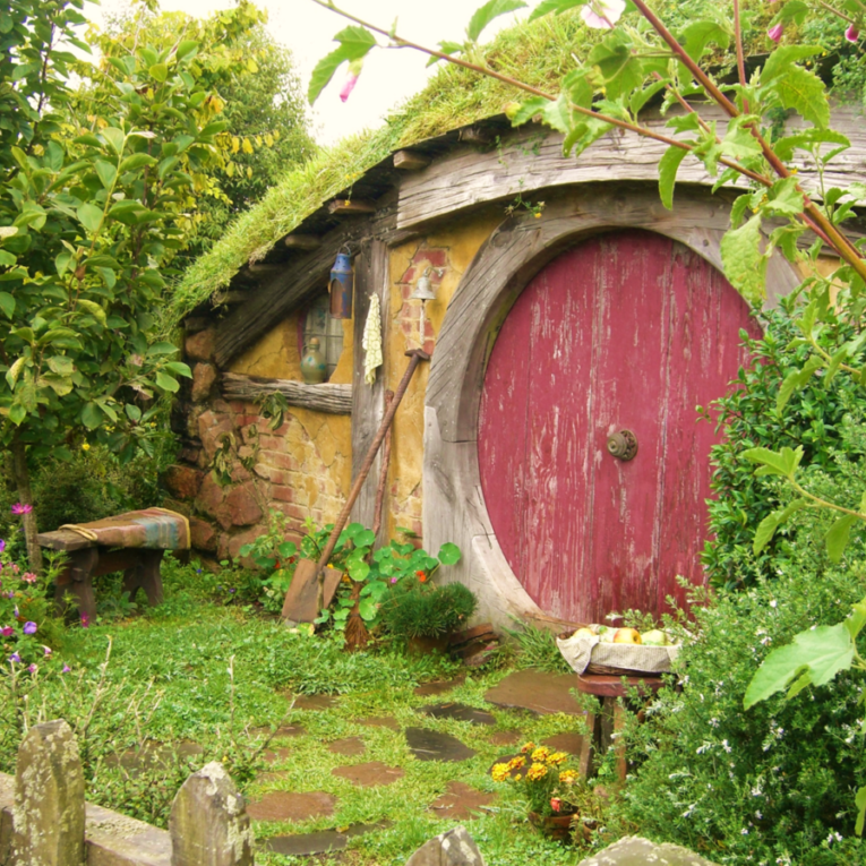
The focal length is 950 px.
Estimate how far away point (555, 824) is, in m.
3.13
